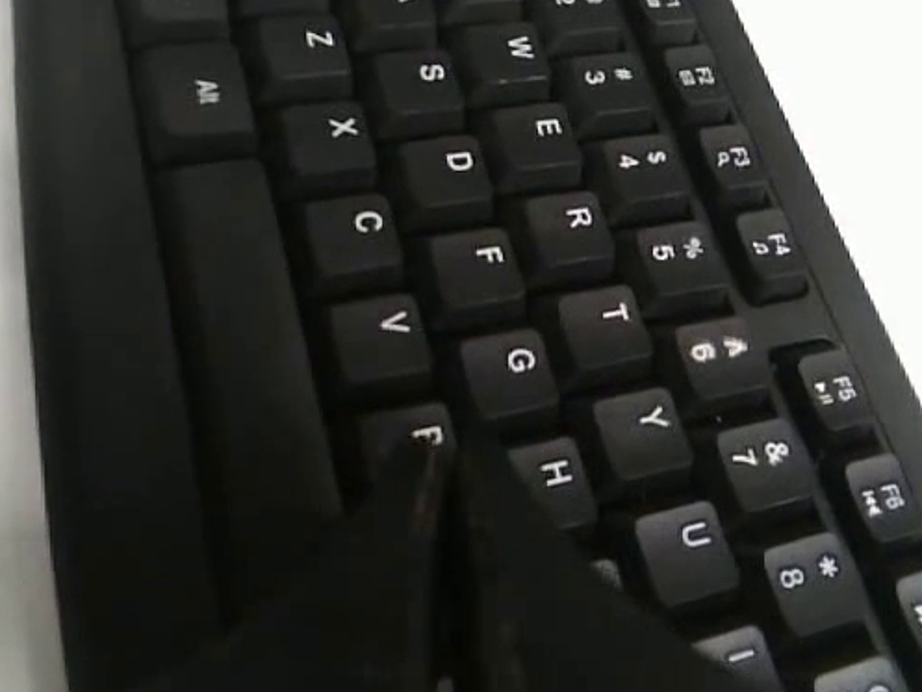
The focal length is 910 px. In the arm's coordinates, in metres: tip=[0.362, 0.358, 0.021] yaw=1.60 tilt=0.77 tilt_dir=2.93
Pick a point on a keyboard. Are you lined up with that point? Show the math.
Keyboard: at (457, 166)
Going straight down, the gripper lands at: (424, 564)
Gap right in the picture ≈ 0.005 m
Gap up in the picture ≈ 0.068 m
Picture right, in the arm's axes = (cos(yaw), sin(yaw)) = (cos(1.60), sin(1.60)) = (-0.029, 1.000)
Picture up, in the arm's axes = (-sin(yaw), cos(yaw)) = (-1.000, -0.029)
Move = gap right * picture right + gap up * picture up = 0.005 * (-0.029, 1.000) + 0.068 * (-1.000, -0.029) = (-0.068, 0.003) m
Goal = tip + move = (0.362, 0.358) + (-0.068, 0.003) = (0.294, 0.361) m
Length of the move = sqrt((-0.068)^2 + 0.003^2) = 0.068 m
Lined up (within 0.02 m)? 0.068 >= 0.02, so no
